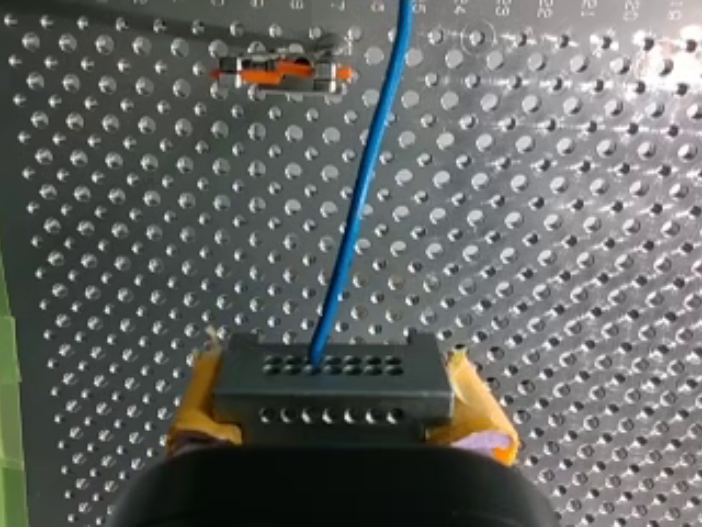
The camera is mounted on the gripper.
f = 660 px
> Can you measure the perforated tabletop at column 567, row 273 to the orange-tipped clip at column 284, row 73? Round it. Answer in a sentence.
That's roughly 24 centimetres.
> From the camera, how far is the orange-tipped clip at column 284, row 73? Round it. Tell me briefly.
Looks like 19 centimetres.
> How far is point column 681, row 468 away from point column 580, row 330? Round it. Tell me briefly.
Looks like 11 centimetres.
